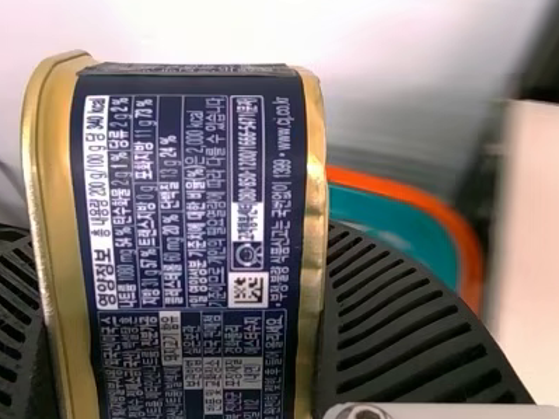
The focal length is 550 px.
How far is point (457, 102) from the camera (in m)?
0.443
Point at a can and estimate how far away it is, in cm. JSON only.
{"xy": [189, 285], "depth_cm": 9.4}
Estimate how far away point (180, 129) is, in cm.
8.8
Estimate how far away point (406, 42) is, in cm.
40.6
